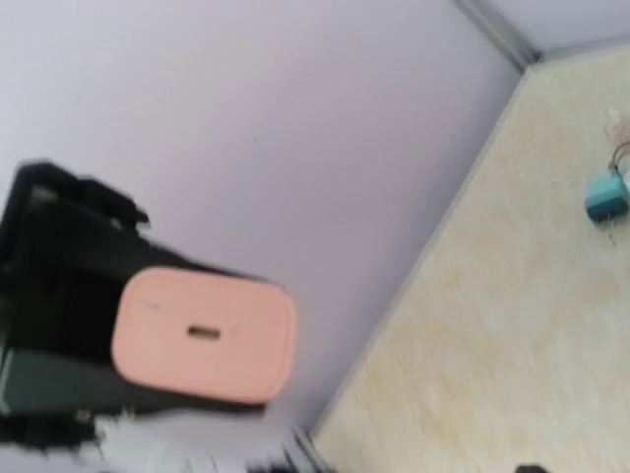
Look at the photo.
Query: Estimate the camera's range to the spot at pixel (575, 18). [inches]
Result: 27 inches
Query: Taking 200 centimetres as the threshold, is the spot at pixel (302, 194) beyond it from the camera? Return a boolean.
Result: false
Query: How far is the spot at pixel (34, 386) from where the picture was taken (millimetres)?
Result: 134 millimetres
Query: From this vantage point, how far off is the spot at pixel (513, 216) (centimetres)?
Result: 64 centimetres
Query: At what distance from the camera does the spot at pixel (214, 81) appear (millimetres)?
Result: 670 millimetres
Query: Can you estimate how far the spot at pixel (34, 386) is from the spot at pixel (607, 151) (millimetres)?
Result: 621 millimetres
